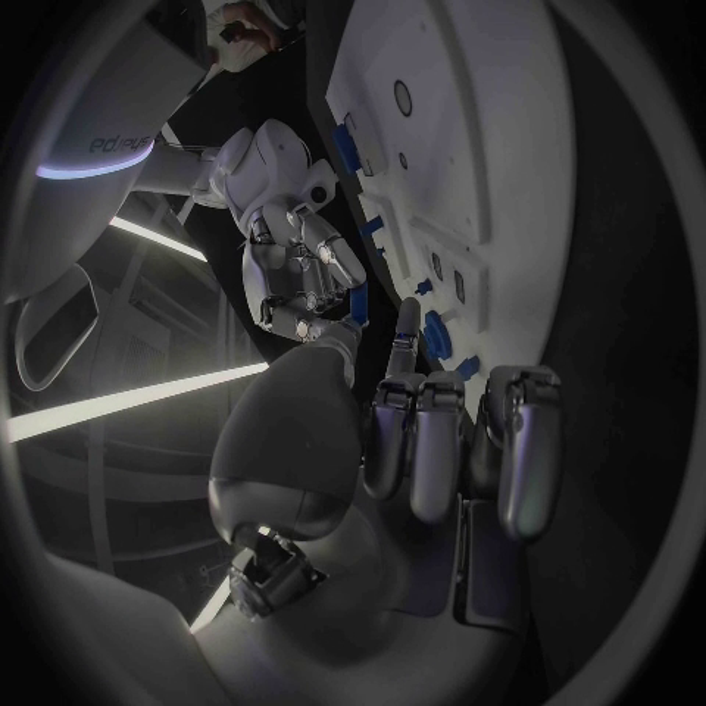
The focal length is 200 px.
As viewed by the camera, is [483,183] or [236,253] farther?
[236,253]

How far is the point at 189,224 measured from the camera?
1006 mm

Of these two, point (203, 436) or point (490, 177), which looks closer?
point (490, 177)

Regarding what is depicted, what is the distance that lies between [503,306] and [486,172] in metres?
0.070

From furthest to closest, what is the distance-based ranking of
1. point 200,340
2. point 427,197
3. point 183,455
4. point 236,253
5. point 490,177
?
1. point 200,340
2. point 183,455
3. point 236,253
4. point 427,197
5. point 490,177

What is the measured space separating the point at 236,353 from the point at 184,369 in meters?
0.658

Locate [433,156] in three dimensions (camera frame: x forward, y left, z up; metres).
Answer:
(0.099, -0.050, 0.102)

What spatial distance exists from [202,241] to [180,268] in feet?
4.548

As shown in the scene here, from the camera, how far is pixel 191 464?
4.990ft

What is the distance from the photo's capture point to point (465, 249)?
12.9 cm

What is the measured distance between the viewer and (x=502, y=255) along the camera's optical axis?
93mm

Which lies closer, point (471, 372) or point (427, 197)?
point (427, 197)

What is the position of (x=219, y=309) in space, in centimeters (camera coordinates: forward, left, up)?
(219.5, 173.1, 45.6)

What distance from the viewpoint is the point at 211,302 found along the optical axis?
216.6 centimetres

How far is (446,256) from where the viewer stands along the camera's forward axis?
5.83 inches

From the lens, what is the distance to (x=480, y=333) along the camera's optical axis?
14.8 centimetres

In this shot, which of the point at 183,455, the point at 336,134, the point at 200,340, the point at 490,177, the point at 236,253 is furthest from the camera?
the point at 200,340

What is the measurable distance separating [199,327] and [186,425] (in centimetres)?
98.1

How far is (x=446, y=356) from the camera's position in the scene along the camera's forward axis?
9.97 inches

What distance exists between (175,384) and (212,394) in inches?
28.39

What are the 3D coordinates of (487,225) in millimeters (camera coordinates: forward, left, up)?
(93, -78, 61)

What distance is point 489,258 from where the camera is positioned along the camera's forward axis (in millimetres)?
107

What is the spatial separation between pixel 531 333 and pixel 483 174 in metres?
0.077
